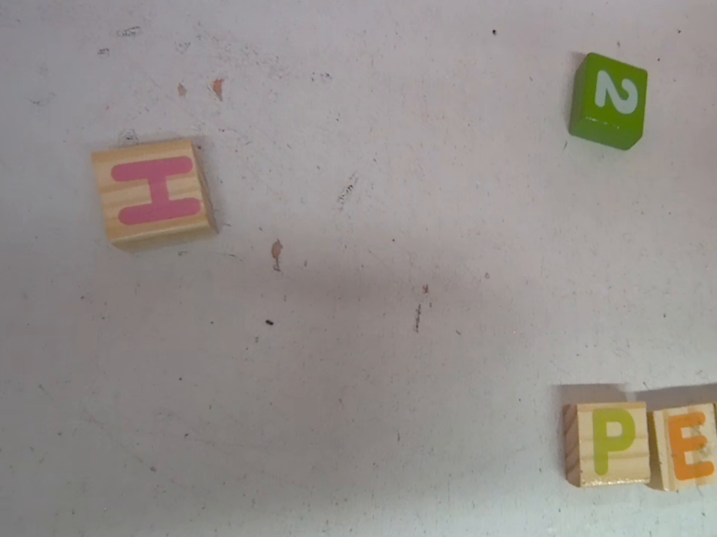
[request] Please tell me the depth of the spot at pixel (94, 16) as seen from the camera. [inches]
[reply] 8.9
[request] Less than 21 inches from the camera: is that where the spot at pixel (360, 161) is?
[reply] Yes.
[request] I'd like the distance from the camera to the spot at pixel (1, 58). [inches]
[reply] 8.7
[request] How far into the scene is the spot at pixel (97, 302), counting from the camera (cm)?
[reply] 20.3
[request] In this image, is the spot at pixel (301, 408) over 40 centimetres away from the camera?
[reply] No.
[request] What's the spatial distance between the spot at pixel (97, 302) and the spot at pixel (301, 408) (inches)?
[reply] 2.9
